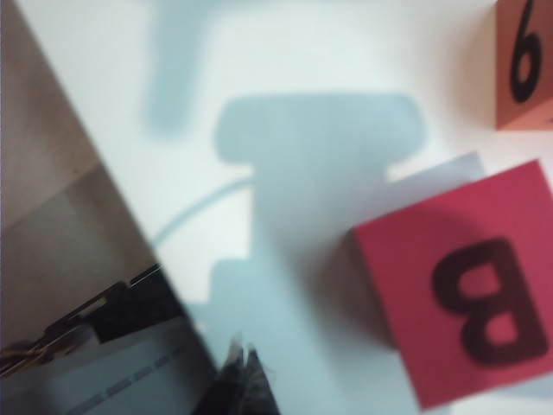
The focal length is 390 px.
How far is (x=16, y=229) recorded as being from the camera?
1041mm

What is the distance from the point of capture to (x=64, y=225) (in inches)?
40.14

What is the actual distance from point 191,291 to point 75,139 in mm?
1010

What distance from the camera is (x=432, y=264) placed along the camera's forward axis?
0.099 m

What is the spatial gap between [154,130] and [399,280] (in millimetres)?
124

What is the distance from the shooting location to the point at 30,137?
1.044m

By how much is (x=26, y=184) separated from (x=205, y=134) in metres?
1.081

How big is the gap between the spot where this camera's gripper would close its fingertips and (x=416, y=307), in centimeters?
4.5

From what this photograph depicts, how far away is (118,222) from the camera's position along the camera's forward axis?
0.995 meters

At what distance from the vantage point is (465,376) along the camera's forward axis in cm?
9.6

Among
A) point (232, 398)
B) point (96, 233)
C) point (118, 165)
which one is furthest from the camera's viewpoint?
point (96, 233)

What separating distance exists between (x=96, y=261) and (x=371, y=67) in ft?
3.286

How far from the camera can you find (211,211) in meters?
0.167

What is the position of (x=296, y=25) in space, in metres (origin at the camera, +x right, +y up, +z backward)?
(0.006, 0.076, -0.165)

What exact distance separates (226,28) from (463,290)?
0.140 meters

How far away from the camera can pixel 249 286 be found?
6.37 inches

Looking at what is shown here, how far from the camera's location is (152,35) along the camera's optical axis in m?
0.176

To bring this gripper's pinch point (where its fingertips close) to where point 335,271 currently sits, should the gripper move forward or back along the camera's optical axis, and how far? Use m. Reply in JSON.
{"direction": "forward", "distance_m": 0.061}

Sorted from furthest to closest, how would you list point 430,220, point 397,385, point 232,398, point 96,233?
point 96,233 → point 397,385 → point 430,220 → point 232,398

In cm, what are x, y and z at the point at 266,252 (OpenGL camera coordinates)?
(-0.6, -1.9, -16.2)

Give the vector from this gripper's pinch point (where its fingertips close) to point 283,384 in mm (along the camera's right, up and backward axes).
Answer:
(10, -34, -61)

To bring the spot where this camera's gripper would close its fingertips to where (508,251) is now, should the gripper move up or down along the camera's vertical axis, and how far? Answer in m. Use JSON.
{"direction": "up", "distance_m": 0.026}

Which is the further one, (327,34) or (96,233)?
(96,233)

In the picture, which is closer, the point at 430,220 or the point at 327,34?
the point at 430,220

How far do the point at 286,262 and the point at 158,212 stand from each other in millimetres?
60

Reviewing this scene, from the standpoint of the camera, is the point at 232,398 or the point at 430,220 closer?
the point at 232,398

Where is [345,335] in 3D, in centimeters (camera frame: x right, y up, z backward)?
(2.5, -5.1, -15.4)
